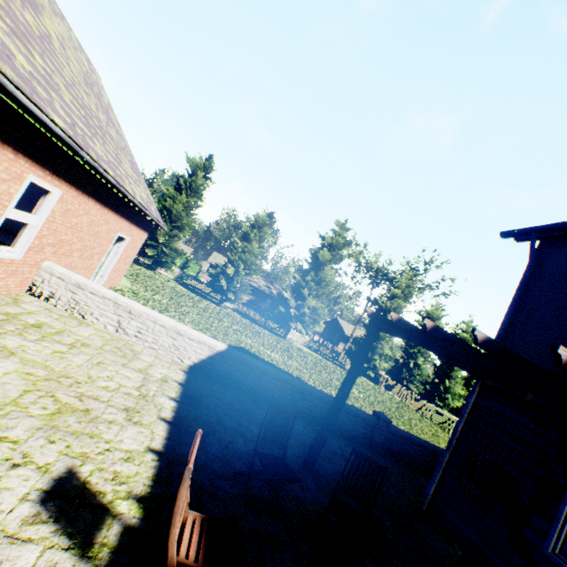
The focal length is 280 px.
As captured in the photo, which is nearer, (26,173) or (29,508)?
(29,508)

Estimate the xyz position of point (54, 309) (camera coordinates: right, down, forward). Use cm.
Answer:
(-514, 59, 637)

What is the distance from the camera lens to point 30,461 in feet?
8.80

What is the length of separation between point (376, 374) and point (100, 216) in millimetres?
33153

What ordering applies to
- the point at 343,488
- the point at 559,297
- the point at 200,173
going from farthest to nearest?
the point at 200,173, the point at 559,297, the point at 343,488

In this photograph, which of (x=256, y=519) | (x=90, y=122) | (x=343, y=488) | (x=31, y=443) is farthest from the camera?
(x=90, y=122)

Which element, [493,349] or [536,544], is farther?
[536,544]

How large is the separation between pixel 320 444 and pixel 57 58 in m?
9.77

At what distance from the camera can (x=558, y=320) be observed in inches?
223

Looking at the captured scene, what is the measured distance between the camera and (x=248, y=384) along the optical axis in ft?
25.0

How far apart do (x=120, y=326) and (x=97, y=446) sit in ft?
13.6

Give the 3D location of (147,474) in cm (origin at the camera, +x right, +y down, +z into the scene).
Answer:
(-155, 218, 324)

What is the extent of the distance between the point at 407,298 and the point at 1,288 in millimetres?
32271

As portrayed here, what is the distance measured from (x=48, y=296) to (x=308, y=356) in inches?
791

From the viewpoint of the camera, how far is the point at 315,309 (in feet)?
91.7

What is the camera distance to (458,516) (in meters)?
5.55

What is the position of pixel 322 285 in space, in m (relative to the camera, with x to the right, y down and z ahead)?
(3.96, 0.22, 28.48)

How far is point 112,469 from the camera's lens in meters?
3.07

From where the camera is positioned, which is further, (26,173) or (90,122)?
(90,122)

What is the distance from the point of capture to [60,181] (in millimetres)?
5617

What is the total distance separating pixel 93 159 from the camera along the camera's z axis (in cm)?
584

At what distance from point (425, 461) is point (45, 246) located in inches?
471

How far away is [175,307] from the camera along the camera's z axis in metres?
14.1
